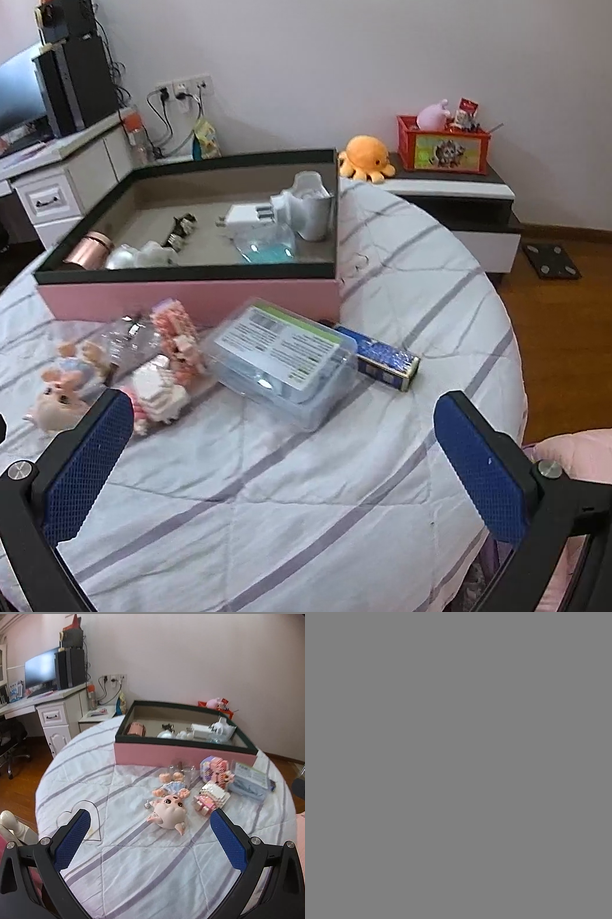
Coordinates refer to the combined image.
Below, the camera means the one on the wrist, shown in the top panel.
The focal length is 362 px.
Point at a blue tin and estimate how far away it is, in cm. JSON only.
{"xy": [381, 356], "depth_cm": 22.6}
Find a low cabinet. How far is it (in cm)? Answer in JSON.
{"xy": [456, 202], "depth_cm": 111.1}
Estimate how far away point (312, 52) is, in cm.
114.6
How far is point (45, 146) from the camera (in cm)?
108.9
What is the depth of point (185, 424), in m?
0.219
